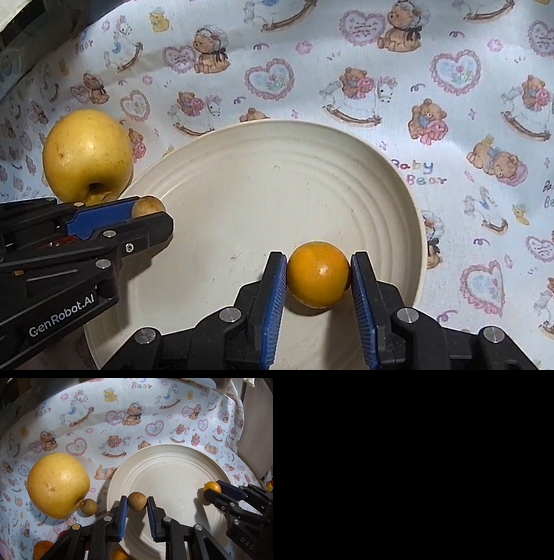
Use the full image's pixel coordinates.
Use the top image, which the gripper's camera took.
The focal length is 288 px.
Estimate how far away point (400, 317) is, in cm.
7.4
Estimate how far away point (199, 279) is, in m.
0.14
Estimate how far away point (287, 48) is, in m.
0.18
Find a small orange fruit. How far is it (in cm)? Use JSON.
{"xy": [318, 274], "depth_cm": 11.2}
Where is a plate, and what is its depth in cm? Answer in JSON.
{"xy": [235, 150], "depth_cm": 20.2}
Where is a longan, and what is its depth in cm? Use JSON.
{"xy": [148, 205], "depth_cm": 15.3}
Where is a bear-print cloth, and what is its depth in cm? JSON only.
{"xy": [505, 103], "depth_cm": 16.4}
